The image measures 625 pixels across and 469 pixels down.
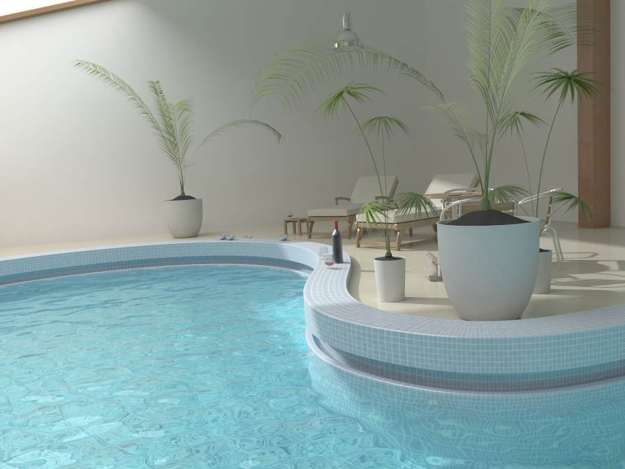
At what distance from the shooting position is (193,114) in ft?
37.8

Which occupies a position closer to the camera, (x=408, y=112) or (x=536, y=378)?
(x=536, y=378)

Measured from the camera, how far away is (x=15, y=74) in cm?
1053

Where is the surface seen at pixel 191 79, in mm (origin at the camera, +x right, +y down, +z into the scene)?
(-2215, -2845, 11462)

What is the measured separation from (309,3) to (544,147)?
17.6 feet

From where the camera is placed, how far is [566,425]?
9.77 ft

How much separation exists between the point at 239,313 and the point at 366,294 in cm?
138

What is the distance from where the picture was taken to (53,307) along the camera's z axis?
6643mm

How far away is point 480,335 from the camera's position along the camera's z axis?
340 centimetres

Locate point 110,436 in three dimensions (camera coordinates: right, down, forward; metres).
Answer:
(-1.04, 1.04, 3.20)

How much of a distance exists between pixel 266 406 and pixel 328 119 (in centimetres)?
950

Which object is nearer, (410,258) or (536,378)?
(536,378)

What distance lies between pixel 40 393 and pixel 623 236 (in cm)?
674

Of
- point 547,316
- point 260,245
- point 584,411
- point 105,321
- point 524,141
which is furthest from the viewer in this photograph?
point 524,141

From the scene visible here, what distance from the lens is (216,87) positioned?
38.1ft

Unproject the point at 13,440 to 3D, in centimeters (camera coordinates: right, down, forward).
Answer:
(-154, 106, 323)

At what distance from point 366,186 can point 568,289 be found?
19.3 feet

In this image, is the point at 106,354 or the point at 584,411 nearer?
the point at 584,411

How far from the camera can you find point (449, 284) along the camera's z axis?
13.2 feet

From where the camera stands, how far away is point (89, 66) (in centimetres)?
1089

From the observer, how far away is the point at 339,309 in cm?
425

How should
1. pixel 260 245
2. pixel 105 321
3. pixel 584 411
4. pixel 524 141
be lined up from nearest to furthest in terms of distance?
1. pixel 584 411
2. pixel 105 321
3. pixel 260 245
4. pixel 524 141

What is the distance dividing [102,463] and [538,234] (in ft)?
9.23
